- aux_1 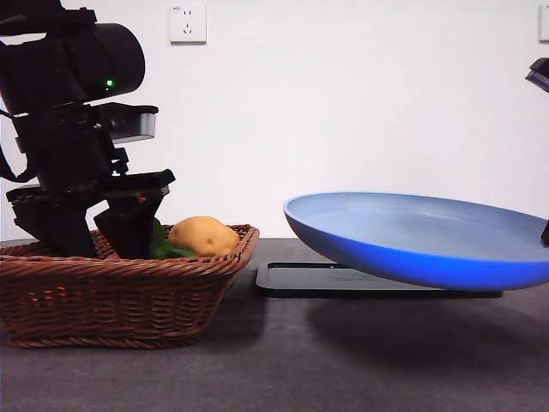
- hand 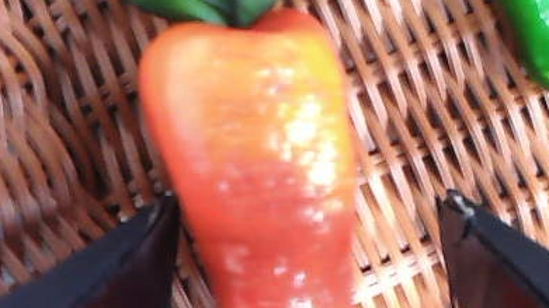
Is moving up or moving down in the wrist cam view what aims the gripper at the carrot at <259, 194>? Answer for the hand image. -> up
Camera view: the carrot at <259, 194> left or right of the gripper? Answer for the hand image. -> left
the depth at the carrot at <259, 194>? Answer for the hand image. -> approx. 11.3cm
